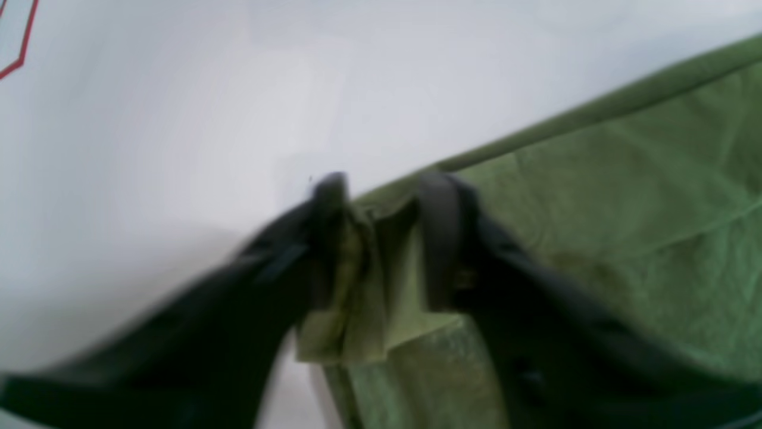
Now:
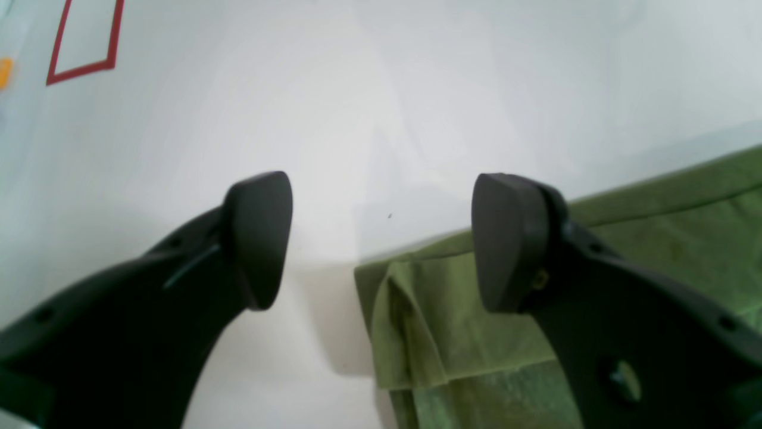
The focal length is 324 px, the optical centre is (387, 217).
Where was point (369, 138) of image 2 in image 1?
[283, 96]
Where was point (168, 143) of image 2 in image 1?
[69, 132]
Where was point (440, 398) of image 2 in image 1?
[379, 367]
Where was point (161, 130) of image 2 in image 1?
[60, 119]
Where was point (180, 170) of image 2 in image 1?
[83, 159]
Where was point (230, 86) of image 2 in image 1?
[131, 61]
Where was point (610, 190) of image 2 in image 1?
[541, 119]
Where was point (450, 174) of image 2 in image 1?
[371, 124]
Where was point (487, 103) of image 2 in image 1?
[404, 43]
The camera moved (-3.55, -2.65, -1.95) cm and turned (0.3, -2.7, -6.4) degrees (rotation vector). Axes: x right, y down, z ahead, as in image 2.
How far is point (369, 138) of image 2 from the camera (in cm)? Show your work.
Same point in image 1: (283, 96)
Lens distortion: small
With the camera's turn undone = (283, 96) rotated by (-0.3, 2.7, 6.4) degrees = (314, 90)
Parallax in x = 314 - 369 = -55 px
Pixels from centre = 314 - 387 = -73 px
Depth = (focal length * move right - pixels from centre * move ahead) / parallax = (324 * (-3.55) - (-73) * (-1.95)) / (-55) = (-1150.2 - 142.35) / (-55) = -1292.55 / (-55) = 23.5 cm
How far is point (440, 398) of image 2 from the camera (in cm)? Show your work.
Same point in image 1: (379, 367)
Lens distortion: small
With the camera's turn undone = (379, 367) rotated by (-0.3, 2.7, 6.4) degrees = (377, 368)
Parallax in x = 377 - 440 = -63 px
Pixels from centre = 377 - 387 = -10 px
Depth = (focal length * move right - pixels from centre * move ahead) / parallax = (324 * (-3.55) - (-10) * (-1.95)) / (-63) = (-1150.2 - 19.5) / (-63) = -1169.7 / (-63) = 18.6 cm
